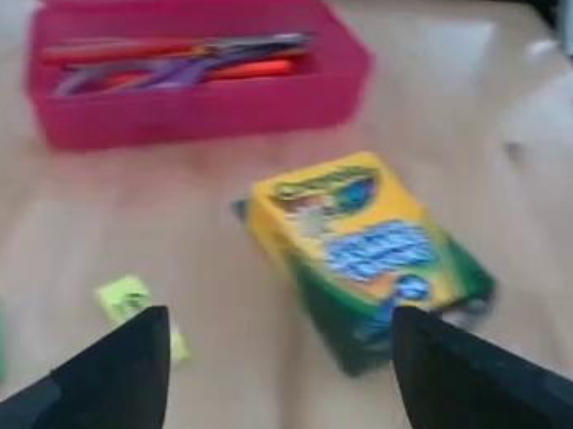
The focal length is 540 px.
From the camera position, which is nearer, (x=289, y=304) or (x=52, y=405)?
(x=52, y=405)

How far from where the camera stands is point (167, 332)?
0.103 metres

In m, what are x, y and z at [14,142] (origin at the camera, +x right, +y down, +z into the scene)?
(-0.168, -0.045, 0.316)

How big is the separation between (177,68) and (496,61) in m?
0.262

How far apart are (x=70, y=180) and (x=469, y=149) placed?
0.248 meters

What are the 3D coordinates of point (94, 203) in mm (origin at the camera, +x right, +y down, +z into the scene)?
(-105, -6, 283)

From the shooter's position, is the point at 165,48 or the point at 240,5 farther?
the point at 240,5

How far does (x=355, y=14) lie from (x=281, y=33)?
0.104m

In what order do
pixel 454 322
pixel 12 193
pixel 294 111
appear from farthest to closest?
pixel 294 111, pixel 12 193, pixel 454 322

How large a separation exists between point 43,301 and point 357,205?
6.05 inches

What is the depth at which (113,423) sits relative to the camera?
0.229 ft

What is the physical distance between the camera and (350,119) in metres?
0.369

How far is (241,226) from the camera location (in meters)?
0.281

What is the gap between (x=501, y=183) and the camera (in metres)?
0.330

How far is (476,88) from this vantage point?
1.372ft

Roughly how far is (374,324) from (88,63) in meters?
0.252

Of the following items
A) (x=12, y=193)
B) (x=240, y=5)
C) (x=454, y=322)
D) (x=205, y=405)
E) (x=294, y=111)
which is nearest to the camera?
(x=205, y=405)

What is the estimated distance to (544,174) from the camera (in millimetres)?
343

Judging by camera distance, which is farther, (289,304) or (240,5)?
(240,5)

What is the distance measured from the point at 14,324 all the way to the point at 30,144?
0.137m

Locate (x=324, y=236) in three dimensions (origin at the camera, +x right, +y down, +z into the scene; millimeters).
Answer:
(17, 10, 247)

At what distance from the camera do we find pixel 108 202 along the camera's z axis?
11.24 inches

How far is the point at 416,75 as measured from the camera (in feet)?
1.391
